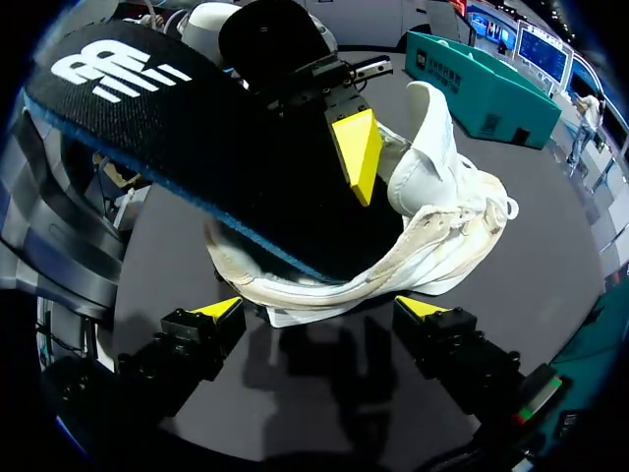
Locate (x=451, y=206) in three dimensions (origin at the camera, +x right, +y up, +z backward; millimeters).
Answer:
(76, 11, -101)

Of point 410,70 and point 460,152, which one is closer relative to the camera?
point 460,152

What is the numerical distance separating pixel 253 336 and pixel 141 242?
0.806 feet

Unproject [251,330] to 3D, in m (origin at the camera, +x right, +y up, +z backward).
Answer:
(-0.065, -0.100, -0.174)

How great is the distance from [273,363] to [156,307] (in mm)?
168

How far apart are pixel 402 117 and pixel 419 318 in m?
0.35

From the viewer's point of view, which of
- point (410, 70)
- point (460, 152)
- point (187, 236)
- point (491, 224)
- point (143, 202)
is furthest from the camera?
point (410, 70)

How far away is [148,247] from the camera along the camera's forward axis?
236 mm

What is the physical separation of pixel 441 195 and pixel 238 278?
0.11 m

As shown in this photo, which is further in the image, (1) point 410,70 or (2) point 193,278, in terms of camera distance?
(1) point 410,70

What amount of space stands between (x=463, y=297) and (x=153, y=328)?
0.36m

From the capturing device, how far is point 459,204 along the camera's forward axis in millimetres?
105

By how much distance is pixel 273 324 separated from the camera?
0.542ft

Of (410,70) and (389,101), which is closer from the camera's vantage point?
(389,101)

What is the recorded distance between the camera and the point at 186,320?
6.5 centimetres

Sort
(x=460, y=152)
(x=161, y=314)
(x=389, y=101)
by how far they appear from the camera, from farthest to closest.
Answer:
(x=389, y=101)
(x=460, y=152)
(x=161, y=314)

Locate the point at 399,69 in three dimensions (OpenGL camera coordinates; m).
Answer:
(0.248, 0.482, -0.471)

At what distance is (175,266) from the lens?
21.6 centimetres

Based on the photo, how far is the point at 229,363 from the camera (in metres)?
0.16

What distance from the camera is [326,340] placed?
165mm

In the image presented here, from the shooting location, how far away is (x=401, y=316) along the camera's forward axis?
0.10 m

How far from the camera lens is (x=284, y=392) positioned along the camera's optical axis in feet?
0.46

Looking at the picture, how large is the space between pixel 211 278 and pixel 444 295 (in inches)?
9.64
